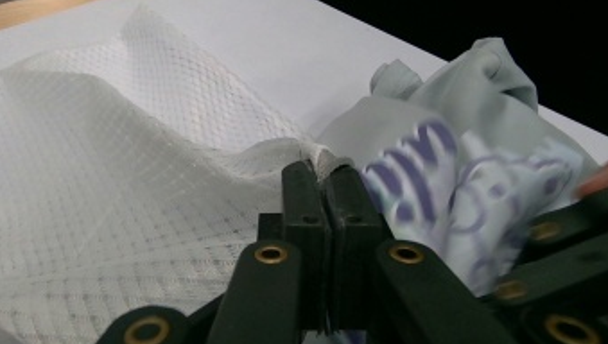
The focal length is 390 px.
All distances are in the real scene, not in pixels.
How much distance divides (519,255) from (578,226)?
0.060ft

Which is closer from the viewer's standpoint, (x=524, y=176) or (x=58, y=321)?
(x=524, y=176)

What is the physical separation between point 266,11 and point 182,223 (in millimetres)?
295

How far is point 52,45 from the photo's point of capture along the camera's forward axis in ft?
1.039

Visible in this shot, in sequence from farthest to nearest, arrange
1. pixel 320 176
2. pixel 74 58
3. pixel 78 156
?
pixel 74 58 > pixel 78 156 > pixel 320 176

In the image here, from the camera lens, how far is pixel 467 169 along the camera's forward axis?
121 millimetres

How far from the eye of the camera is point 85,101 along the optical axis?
0.263 metres

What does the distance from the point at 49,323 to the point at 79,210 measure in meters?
0.074

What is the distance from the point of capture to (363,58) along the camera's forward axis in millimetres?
374

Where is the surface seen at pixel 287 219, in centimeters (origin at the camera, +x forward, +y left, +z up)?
(8.1, 0.4, -1.0)

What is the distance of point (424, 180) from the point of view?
0.383ft

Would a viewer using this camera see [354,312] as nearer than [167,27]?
Yes

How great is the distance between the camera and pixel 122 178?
0.705ft

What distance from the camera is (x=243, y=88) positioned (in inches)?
11.63

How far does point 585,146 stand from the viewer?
32.0 cm

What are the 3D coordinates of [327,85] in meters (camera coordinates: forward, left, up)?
(0.337, -0.019, 0.075)
